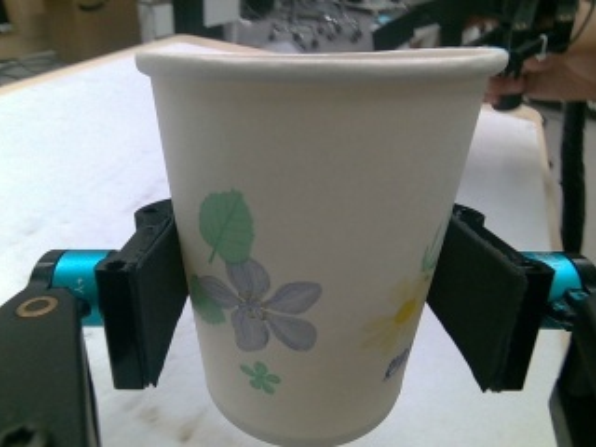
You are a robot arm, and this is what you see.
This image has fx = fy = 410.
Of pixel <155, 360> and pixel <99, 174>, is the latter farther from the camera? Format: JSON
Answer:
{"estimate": true}
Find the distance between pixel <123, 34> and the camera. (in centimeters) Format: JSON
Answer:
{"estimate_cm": 238.3}
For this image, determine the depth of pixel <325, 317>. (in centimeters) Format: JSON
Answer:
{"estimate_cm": 7.4}
